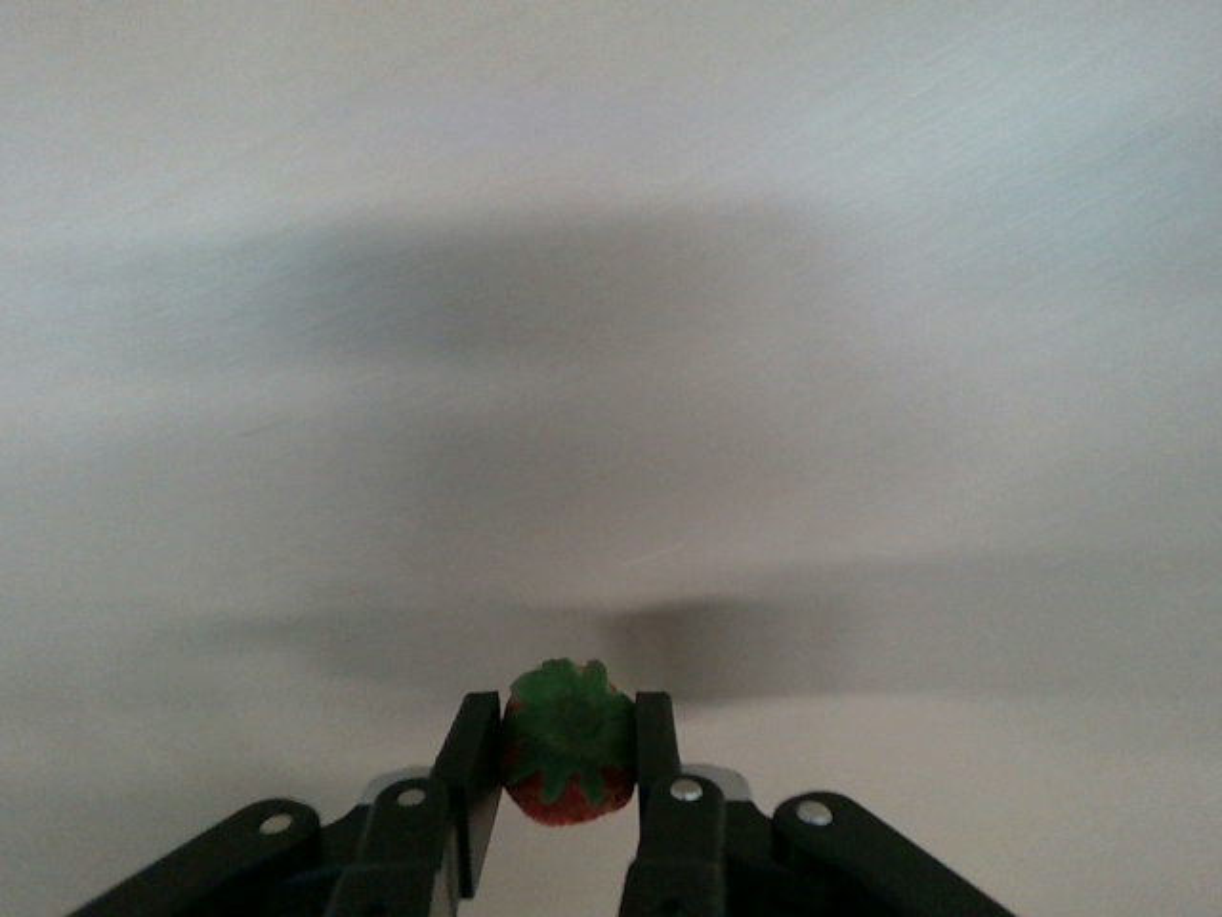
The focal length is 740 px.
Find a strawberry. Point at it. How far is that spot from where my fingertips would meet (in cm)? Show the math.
Where the fingertips would meet: at (567, 730), depth ≈ 16.4 cm
Strawberry: at (569, 726), depth ≈ 14.7 cm
Forward = object depth − fingertip depth = 14.7 − 16.4 = -1.7 cm
Right of the fingertips ≈ 0.2 cm
Down from the fingertips ≈ -0.7 cm
Straight-line distance = √(forward² + right² + down²) = √((-1.7)² + 0.2² + (-0.7)²) = 1.8 cm
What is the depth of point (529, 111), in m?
0.161
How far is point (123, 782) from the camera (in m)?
0.234
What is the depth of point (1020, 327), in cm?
16.1
